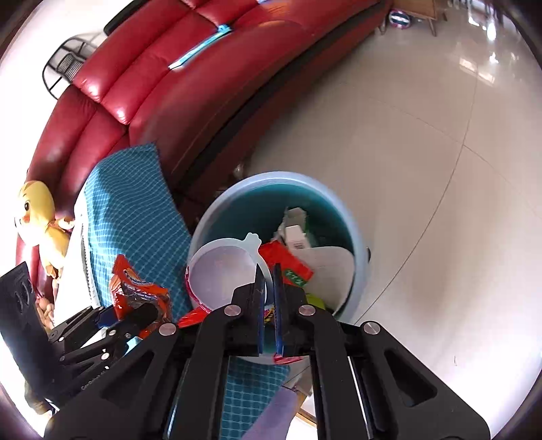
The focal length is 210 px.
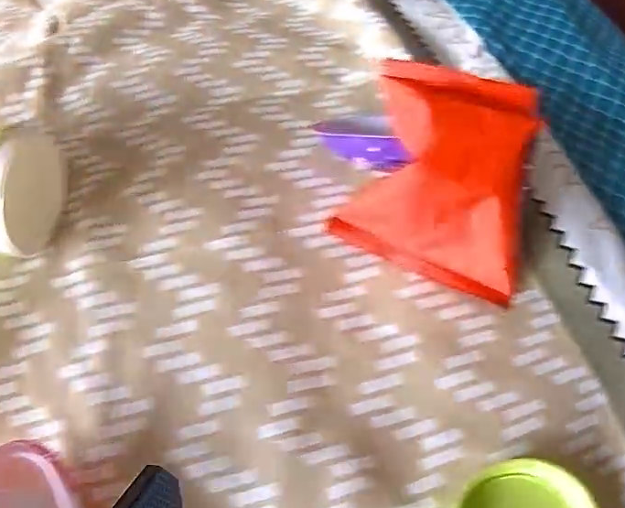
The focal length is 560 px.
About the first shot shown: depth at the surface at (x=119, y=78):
65 centimeters
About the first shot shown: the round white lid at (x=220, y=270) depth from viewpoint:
13 centimeters
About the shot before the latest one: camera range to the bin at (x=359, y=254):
19 centimeters
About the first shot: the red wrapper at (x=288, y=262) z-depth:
28 centimeters
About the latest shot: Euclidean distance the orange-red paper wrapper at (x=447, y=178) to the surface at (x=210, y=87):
15 centimeters
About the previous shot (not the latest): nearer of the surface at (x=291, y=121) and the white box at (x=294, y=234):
the white box at (x=294, y=234)
